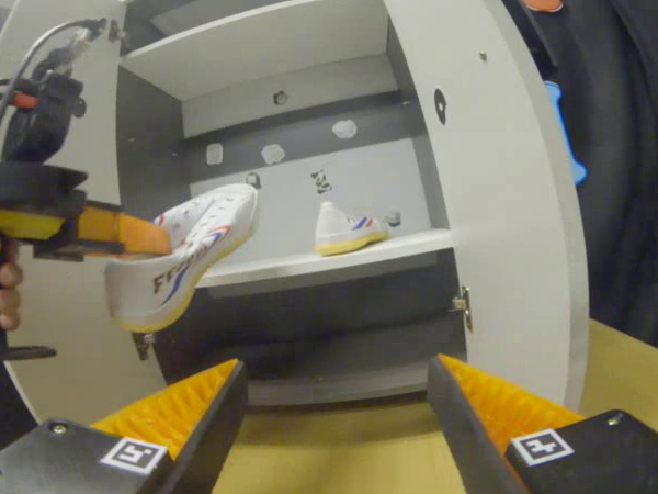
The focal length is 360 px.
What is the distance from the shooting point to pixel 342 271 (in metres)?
0.72

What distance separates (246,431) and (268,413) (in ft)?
0.24

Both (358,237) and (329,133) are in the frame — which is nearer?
(358,237)

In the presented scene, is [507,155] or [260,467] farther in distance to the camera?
[260,467]

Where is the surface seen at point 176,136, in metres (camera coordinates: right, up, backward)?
(-0.346, 0.274, -0.702)

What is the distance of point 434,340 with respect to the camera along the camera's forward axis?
0.56 metres

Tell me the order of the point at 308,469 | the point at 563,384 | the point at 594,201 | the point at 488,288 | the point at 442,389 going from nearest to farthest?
the point at 442,389 < the point at 563,384 < the point at 488,288 < the point at 308,469 < the point at 594,201

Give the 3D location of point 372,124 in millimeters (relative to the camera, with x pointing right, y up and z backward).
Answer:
(91, 290, -694)

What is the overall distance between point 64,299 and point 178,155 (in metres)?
0.48

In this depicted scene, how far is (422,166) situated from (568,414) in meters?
0.61

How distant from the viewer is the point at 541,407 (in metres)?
0.09

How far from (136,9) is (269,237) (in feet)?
2.12

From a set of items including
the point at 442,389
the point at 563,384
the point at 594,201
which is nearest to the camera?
the point at 442,389

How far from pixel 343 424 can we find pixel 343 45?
81.2 centimetres

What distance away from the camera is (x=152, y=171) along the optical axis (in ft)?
1.97

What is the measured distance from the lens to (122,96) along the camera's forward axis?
0.50m

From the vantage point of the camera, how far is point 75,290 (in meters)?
0.36

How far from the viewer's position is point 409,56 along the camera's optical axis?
15.23 inches

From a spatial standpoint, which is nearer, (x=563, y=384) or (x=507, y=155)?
(x=563, y=384)

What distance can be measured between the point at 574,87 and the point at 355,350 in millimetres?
884

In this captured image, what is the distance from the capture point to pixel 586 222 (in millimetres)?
702

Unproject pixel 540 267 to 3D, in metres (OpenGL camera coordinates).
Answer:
(0.135, -0.017, -0.197)

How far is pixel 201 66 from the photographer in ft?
1.95
